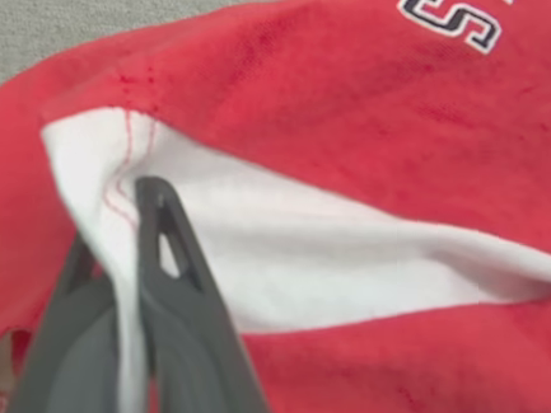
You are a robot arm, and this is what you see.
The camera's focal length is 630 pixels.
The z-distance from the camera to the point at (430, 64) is 145 mm.
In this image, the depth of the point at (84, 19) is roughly 212 mm.
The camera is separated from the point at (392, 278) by 155 mm.
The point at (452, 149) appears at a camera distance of 158 mm.
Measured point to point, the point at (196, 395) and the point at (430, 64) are 103 mm apart.
